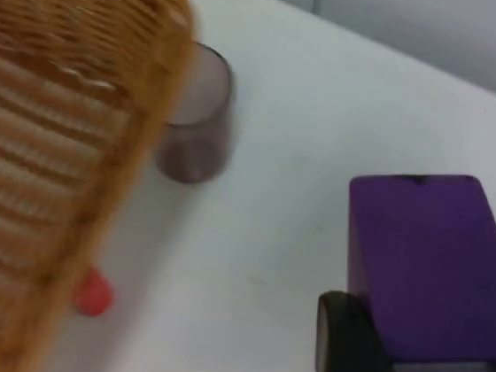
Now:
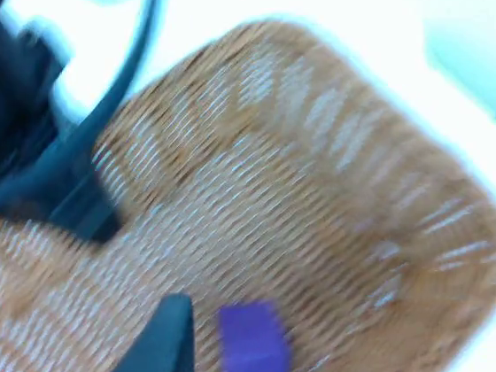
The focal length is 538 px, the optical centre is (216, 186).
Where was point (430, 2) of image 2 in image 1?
out of view
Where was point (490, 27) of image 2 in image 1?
out of view
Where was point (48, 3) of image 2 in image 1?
out of view
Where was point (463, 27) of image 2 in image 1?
out of view
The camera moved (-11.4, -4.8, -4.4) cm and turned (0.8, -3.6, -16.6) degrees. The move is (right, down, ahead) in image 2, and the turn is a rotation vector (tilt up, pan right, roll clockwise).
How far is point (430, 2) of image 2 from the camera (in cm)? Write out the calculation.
Same point in image 1: out of view, so can't triangulate
Estimated depth: about 58.1 cm
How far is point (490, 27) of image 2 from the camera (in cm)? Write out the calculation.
Same point in image 1: out of view, so can't triangulate
Estimated depth: about 54.2 cm
